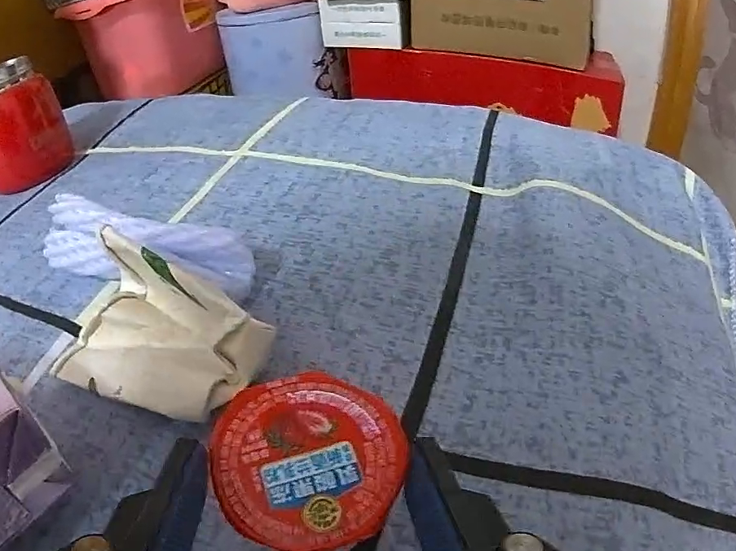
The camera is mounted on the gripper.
Width of the red round packet near (306, 453) please.
Answer:
0.05 m
